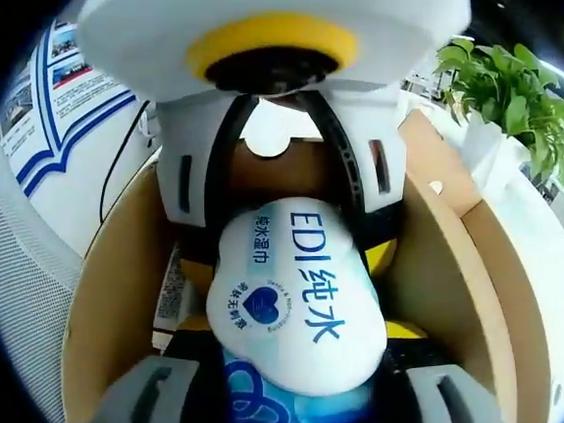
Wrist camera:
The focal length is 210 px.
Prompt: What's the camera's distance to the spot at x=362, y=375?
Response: around 52 millimetres

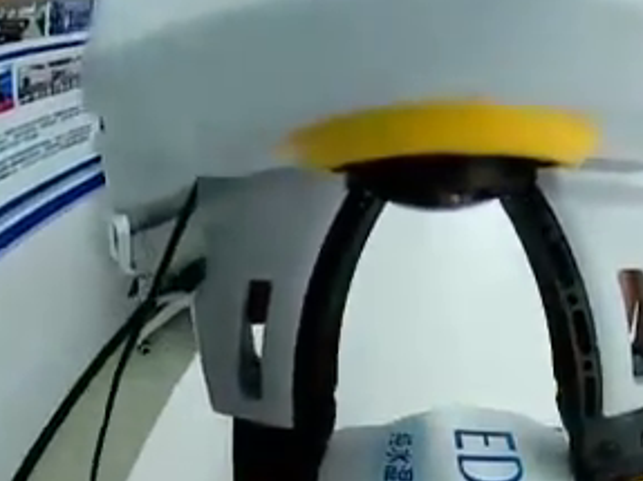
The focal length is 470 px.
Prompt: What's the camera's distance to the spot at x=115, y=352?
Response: around 1932 millimetres

